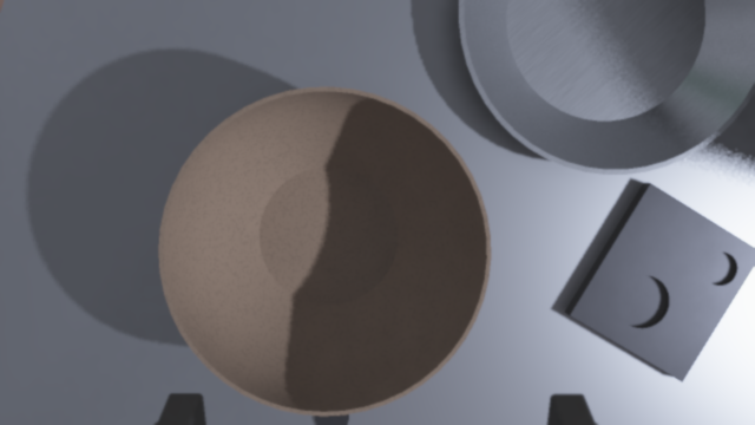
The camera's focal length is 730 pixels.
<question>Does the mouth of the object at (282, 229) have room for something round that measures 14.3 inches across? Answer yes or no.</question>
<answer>No.</answer>
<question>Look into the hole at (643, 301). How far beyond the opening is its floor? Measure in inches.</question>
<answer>0.2</answer>
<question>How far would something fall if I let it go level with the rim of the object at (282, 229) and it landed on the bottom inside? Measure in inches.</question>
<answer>3.4</answer>
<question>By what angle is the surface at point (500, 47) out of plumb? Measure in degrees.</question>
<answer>55</answer>
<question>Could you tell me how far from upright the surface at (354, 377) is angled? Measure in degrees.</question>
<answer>21</answer>
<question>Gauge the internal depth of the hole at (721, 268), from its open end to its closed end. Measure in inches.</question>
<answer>0.2</answer>
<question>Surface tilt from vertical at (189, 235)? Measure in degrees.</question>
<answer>21</answer>
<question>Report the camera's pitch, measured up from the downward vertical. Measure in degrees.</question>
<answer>6</answer>
